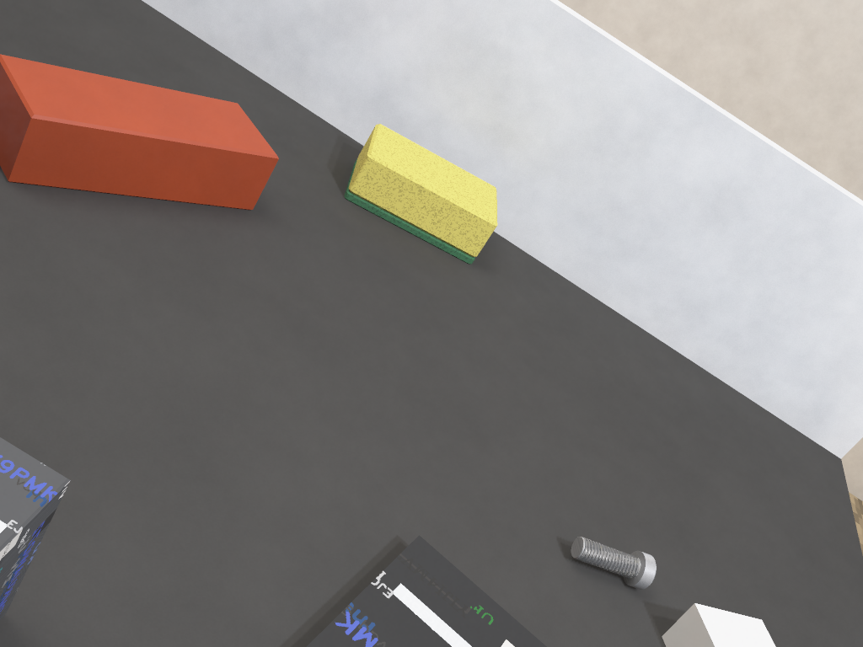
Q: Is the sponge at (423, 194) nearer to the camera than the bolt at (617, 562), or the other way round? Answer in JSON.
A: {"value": "bolt"}
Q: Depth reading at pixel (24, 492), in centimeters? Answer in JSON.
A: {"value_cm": 28.9}
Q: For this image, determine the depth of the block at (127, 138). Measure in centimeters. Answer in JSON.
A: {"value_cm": 54.1}
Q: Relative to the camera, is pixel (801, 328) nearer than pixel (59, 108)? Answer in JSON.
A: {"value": false}
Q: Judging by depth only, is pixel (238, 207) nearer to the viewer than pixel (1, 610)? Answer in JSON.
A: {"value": false}
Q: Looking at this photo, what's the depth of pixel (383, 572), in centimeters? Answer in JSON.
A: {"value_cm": 42.1}
